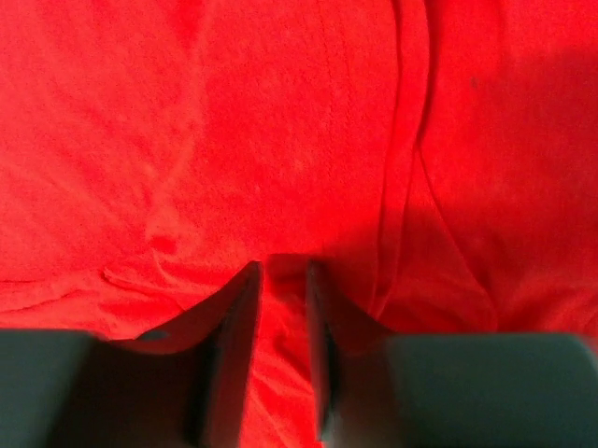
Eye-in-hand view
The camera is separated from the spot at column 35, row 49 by 0.17 metres.
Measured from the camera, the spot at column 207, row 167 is 0.15 metres away.
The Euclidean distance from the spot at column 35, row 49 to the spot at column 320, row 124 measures 0.15 metres.
